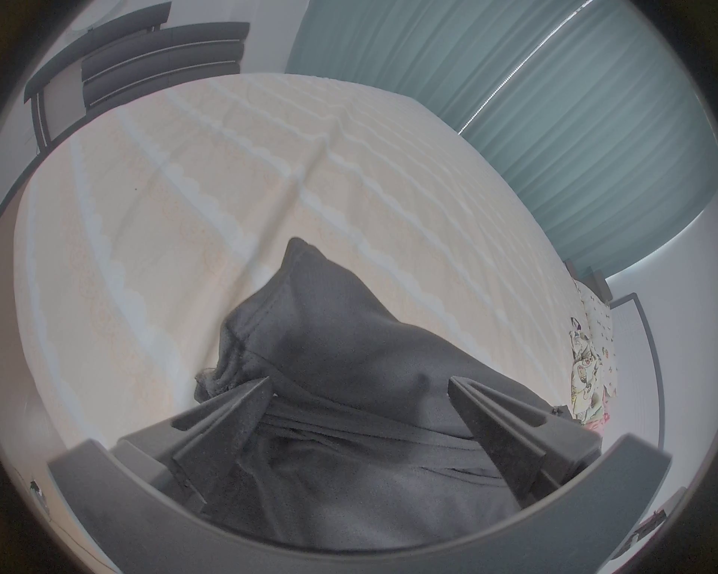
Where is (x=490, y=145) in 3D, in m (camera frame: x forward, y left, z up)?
(0.968, -0.891, 0.960)

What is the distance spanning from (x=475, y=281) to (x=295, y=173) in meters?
0.229

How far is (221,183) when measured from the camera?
0.121 m

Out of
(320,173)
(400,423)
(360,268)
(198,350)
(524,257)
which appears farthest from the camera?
(524,257)

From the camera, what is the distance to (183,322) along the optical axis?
80mm

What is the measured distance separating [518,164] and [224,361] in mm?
1683

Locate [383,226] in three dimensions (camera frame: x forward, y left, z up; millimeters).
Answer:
(178, -24, 58)

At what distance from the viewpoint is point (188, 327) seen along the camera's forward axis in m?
0.081

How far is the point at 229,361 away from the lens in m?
0.084

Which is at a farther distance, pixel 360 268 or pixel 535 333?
pixel 535 333

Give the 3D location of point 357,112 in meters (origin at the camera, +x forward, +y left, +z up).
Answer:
(0.296, 0.002, 0.339)

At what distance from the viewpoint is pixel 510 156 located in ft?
3.075

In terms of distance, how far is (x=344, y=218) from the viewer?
0.160 m

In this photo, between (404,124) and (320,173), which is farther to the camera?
(404,124)

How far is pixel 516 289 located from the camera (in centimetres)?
27.3

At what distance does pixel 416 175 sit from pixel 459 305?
0.201m

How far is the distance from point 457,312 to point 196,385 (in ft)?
0.679

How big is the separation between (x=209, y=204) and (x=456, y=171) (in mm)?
469

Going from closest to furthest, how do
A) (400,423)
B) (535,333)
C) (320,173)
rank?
(400,423) < (320,173) < (535,333)

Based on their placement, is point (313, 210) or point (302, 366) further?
point (313, 210)

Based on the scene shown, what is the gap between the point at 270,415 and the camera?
87mm

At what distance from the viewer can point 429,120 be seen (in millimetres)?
603

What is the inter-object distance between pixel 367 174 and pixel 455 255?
13.9cm
